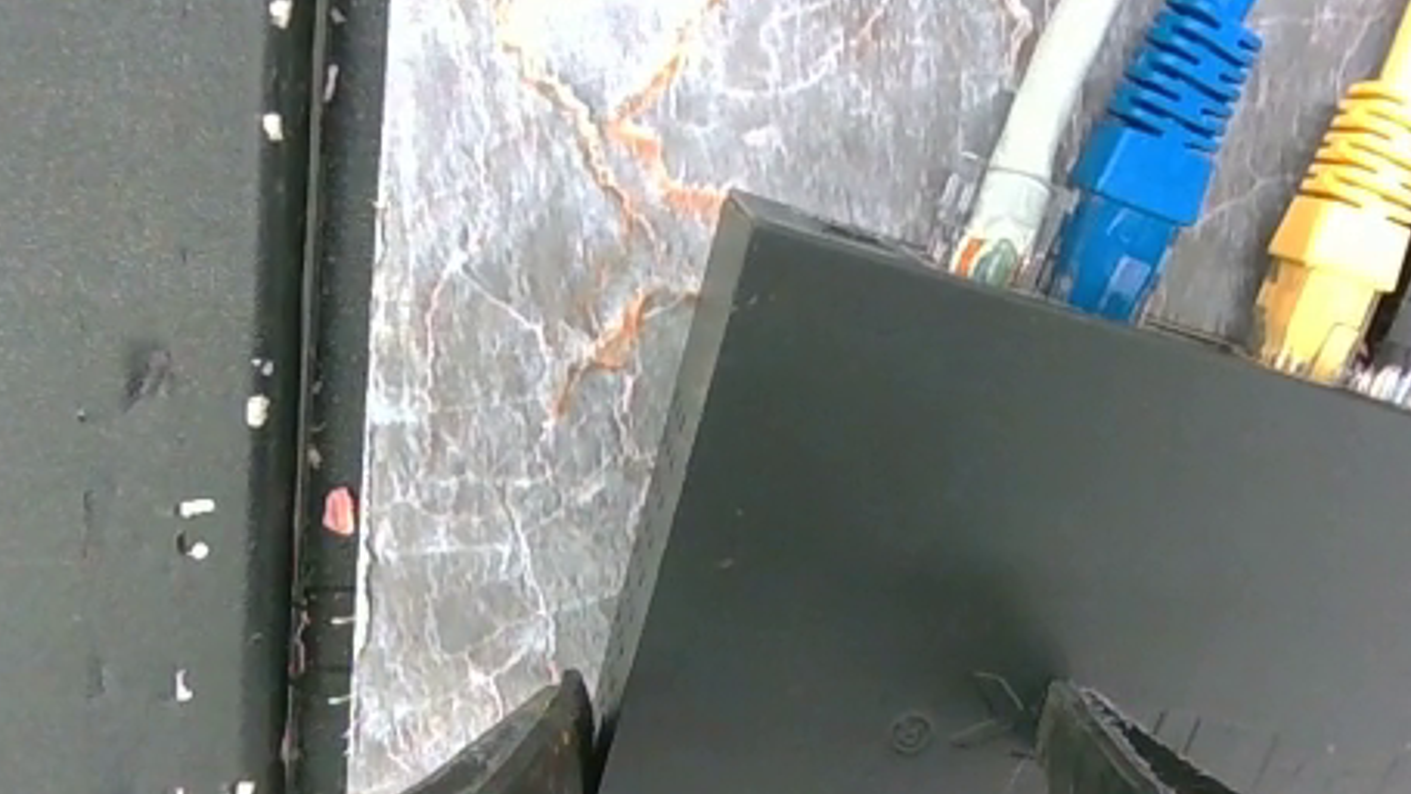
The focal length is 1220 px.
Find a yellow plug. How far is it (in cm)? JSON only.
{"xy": [1344, 237], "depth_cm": 15.0}
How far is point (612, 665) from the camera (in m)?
0.153
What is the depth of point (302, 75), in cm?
13.0
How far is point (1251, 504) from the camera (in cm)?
14.3
